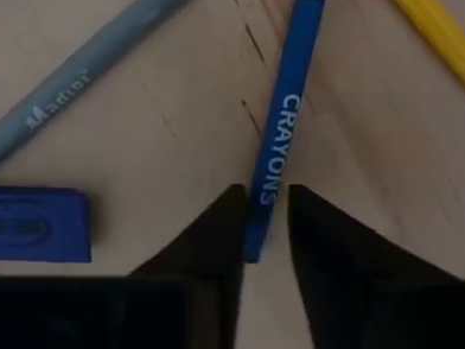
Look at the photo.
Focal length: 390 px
[INFO] Tool tip up/down in camera frame to the blue crayon seen at <280, 134>: Up
